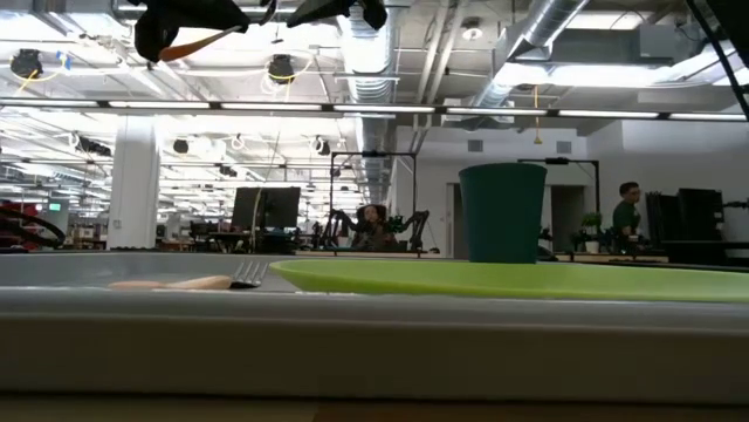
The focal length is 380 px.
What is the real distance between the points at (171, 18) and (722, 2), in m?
0.545
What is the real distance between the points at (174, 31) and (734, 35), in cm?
60.3
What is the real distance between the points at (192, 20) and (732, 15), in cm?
53.4
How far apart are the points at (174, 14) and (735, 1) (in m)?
0.543
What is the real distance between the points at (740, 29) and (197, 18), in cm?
53.7
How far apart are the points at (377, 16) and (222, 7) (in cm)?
16.7
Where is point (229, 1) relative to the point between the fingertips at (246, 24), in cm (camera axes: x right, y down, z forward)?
-1.2, -1.6, -1.4
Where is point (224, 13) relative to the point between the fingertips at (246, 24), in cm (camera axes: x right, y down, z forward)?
-1.5, 0.0, -2.2
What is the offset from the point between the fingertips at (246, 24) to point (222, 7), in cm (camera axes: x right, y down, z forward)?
-1.6, -0.6, -2.1
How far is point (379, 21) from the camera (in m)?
0.447
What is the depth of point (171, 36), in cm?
44.8
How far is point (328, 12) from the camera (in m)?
0.435
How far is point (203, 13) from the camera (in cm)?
38.2
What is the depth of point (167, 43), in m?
0.440
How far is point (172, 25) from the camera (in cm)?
38.3
